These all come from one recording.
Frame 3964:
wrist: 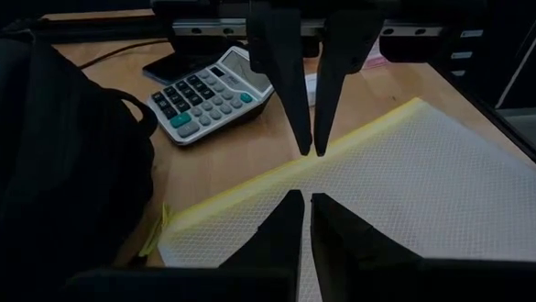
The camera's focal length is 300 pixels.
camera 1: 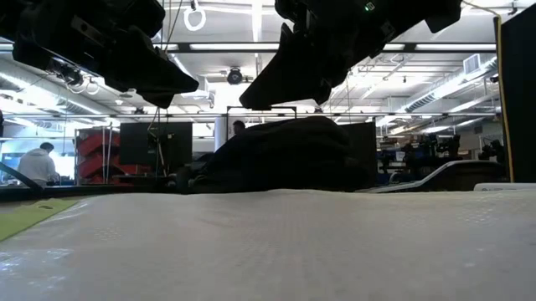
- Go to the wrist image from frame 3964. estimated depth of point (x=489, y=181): 28 centimetres
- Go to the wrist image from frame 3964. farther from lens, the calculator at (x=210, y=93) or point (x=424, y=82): point (x=424, y=82)
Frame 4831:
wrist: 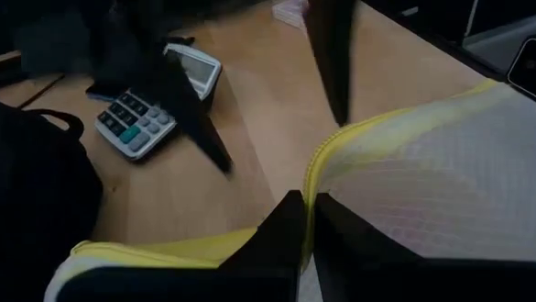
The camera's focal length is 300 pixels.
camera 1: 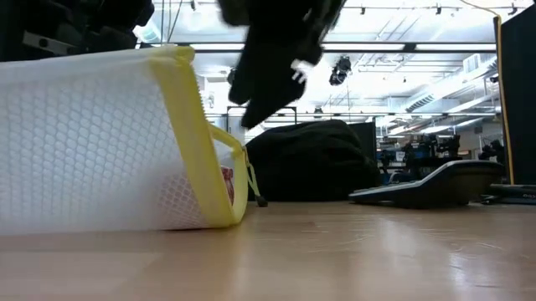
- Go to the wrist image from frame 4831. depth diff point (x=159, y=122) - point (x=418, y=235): 12 centimetres
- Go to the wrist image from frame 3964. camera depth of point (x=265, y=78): 36 centimetres
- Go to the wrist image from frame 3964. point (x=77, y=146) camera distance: 19 centimetres
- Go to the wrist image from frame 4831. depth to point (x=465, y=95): 28 centimetres
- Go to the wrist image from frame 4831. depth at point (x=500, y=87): 28 centimetres
